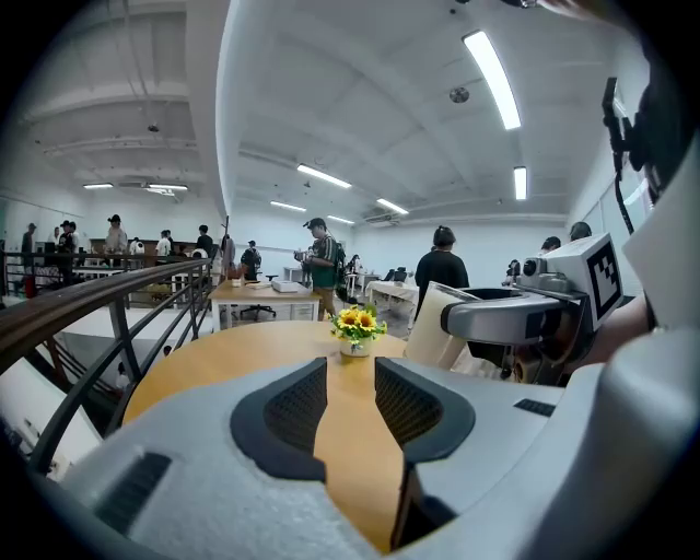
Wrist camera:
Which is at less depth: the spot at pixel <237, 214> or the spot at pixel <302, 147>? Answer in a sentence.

The spot at pixel <302, 147> is the nearer one.

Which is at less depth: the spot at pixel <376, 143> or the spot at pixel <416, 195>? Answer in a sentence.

The spot at pixel <376, 143> is the nearer one.

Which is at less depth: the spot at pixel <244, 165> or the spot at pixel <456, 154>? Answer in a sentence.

The spot at pixel <456, 154> is the nearer one.

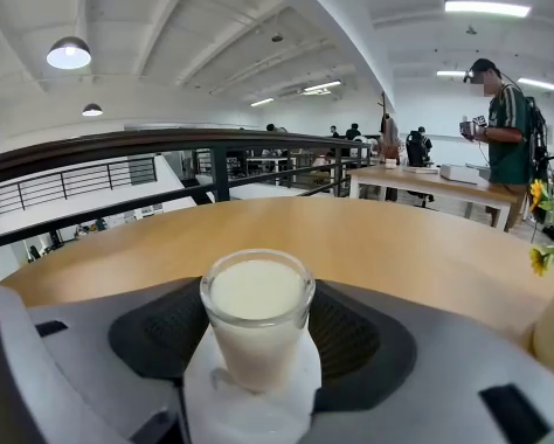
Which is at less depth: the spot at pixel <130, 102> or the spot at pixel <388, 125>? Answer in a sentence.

The spot at pixel <388, 125> is the nearer one.

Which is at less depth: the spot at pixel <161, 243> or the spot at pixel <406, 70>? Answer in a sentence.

The spot at pixel <161, 243> is the nearer one.

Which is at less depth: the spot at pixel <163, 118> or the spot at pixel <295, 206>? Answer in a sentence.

The spot at pixel <295, 206> is the nearer one.

